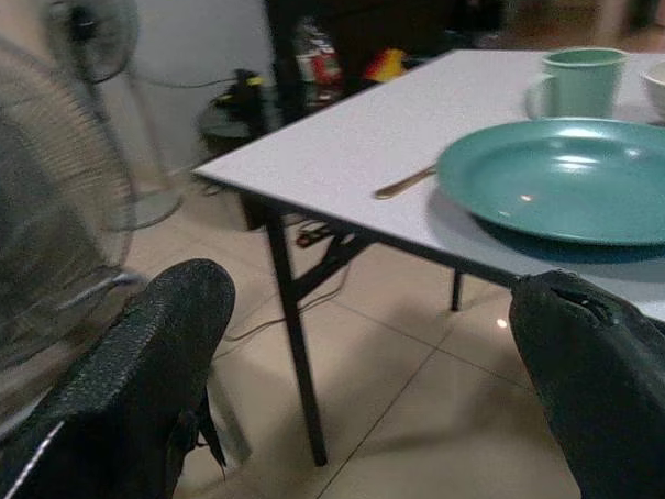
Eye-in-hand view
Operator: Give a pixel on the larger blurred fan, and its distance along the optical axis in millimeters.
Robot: column 40, row 226, 631 mm
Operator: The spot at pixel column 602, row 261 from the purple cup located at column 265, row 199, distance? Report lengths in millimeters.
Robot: not in this picture
